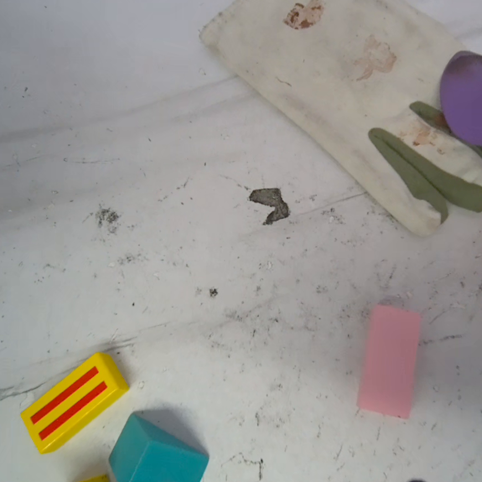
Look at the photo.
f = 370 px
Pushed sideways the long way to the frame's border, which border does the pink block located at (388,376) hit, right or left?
left

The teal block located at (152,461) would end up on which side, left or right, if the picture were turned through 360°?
left

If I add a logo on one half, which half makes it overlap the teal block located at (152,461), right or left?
left

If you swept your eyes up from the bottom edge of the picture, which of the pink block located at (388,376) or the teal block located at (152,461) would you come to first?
the teal block

